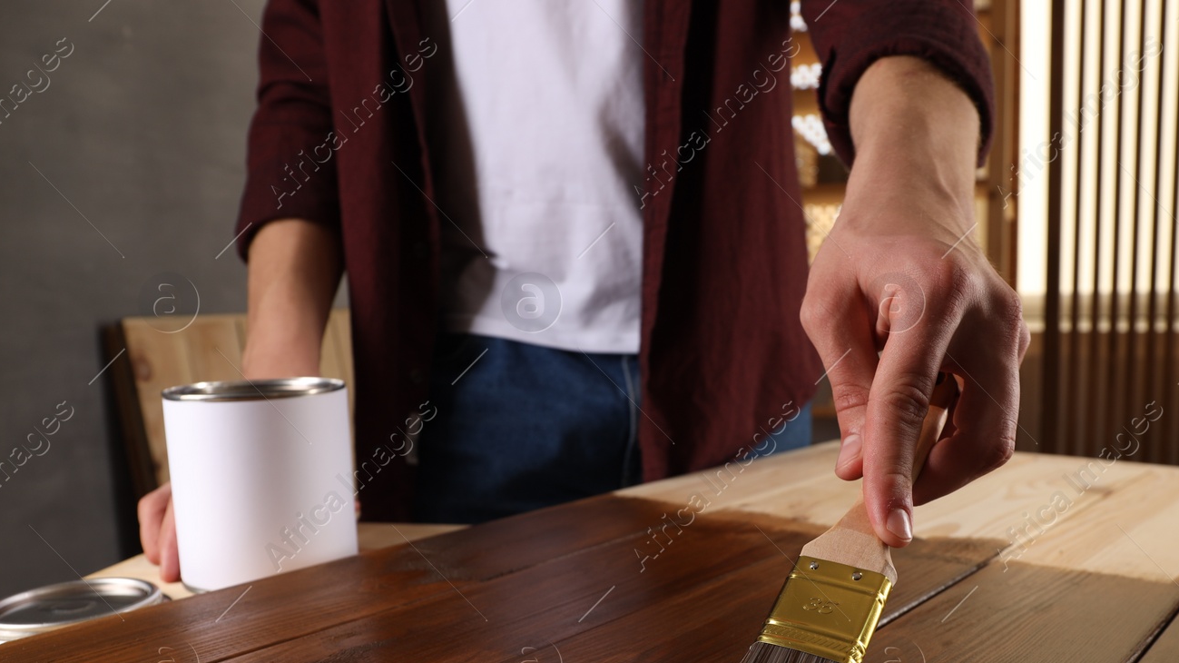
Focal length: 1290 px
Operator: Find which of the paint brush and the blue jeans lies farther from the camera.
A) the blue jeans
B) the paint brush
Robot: A) the blue jeans
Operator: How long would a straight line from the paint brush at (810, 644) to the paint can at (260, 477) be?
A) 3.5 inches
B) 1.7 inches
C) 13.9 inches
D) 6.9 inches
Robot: C) 13.9 inches
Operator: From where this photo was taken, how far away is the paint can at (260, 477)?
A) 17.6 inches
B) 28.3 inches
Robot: B) 28.3 inches
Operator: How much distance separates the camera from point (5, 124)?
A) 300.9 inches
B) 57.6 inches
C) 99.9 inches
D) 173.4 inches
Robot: B) 57.6 inches
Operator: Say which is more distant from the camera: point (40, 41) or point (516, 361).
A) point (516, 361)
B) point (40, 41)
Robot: B) point (40, 41)
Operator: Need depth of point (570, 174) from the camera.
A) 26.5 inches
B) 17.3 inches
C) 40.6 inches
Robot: C) 40.6 inches
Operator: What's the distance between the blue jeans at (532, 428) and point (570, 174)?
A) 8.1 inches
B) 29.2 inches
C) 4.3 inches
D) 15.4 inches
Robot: A) 8.1 inches
